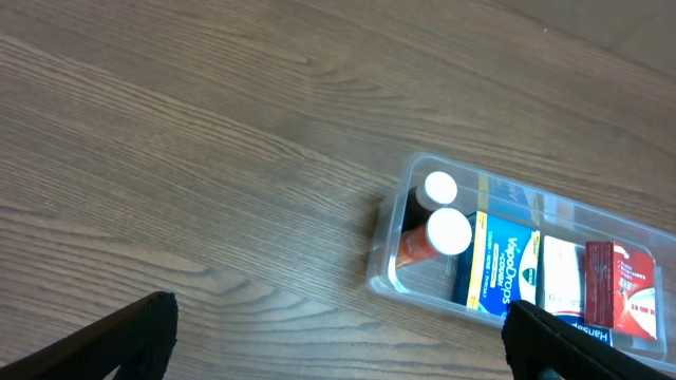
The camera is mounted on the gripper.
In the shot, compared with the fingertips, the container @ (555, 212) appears higher.
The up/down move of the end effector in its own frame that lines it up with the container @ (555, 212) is 10 cm down.
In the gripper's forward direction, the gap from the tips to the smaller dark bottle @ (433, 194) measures 18 cm.
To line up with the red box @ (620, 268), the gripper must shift right.
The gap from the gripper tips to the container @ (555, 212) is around 33 cm.
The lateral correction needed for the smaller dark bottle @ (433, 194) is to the right.
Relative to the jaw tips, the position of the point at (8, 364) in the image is lower.
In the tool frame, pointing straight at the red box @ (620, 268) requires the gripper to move down.
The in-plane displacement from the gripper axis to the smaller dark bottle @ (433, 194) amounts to 8 cm to the right and 6 cm down.
